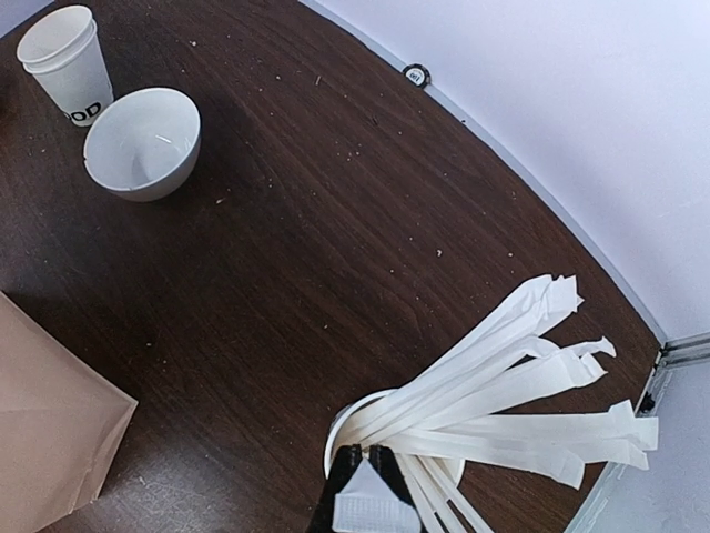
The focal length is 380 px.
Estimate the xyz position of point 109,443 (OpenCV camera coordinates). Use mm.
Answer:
(-206, 147, 237)

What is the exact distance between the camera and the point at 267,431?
0.963ft

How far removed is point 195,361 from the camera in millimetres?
300

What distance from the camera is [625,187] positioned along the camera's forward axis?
35.8 cm

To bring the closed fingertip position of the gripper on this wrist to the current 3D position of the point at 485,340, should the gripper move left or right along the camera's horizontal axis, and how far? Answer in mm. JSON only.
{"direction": "right", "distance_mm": 54}

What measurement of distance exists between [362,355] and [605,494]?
0.37 meters

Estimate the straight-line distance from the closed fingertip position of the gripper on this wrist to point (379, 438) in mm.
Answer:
135

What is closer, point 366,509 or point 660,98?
point 366,509

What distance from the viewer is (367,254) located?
1.184ft

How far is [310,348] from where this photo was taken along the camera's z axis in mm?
323

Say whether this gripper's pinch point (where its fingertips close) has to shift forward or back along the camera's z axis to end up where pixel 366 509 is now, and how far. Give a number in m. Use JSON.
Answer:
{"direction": "back", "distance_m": 0.029}

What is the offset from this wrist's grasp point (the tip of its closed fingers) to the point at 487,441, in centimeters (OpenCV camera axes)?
(6.9, 4.3, 9.3)

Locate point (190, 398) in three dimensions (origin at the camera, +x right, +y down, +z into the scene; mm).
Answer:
(-147, 115, 289)

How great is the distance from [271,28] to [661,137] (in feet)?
1.64

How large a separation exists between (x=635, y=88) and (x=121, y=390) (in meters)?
0.56

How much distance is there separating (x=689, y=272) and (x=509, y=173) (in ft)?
0.89

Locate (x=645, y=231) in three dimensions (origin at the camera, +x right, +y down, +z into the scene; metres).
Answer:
(0.348, -0.040, 0.370)

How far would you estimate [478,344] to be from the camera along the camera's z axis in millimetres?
164

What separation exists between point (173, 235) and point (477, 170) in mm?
340

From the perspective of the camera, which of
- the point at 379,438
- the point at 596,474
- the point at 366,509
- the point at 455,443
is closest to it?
the point at 366,509

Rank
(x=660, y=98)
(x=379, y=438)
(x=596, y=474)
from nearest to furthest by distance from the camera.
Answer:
(x=379, y=438), (x=660, y=98), (x=596, y=474)

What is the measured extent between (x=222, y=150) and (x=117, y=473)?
1.099 ft

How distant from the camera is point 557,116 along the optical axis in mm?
371

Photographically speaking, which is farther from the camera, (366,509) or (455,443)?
(455,443)

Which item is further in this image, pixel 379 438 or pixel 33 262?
pixel 33 262

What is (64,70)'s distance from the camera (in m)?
0.25

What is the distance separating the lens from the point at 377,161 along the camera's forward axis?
0.40 m
